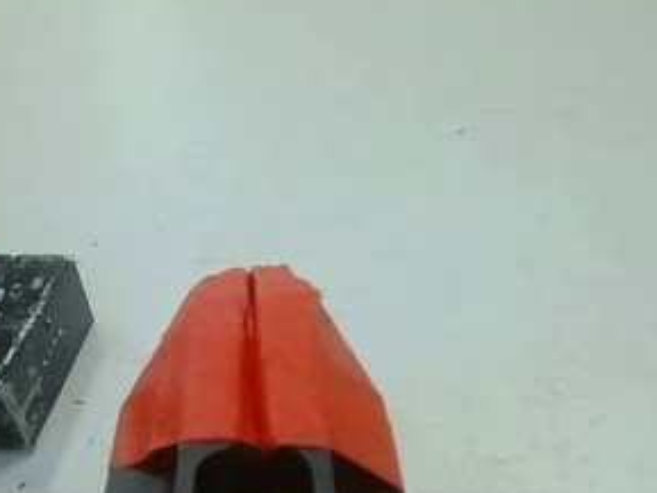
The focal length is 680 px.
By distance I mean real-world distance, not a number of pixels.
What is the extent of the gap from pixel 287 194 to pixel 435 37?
0.142 meters

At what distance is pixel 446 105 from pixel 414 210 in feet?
0.242

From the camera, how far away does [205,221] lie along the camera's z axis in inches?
9.06

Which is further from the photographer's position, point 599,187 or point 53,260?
point 599,187

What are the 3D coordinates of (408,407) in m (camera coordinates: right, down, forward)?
(0.019, 0.039, 0.162)

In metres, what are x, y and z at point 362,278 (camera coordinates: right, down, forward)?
(0.010, 0.010, 0.203)

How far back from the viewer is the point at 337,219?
0.227 m

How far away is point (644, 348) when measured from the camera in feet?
0.576

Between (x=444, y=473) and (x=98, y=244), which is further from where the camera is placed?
(x=98, y=244)

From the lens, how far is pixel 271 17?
0.380m

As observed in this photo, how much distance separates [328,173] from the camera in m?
0.250

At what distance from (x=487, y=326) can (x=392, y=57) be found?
6.96 inches

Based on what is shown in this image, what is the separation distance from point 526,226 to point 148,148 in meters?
0.146

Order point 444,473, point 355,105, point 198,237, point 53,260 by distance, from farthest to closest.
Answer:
point 355,105
point 198,237
point 53,260
point 444,473

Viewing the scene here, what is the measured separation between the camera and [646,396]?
163mm

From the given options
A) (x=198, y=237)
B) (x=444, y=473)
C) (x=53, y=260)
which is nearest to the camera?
(x=444, y=473)

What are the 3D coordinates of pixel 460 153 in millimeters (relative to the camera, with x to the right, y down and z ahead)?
(46, -32, 256)

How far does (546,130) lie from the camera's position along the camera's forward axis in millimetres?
265

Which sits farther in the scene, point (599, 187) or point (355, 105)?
point (355, 105)

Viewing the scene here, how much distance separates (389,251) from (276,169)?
65mm

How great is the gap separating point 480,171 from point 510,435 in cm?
11.3

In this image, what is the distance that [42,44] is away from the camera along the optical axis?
375 mm

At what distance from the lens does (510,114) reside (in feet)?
0.908
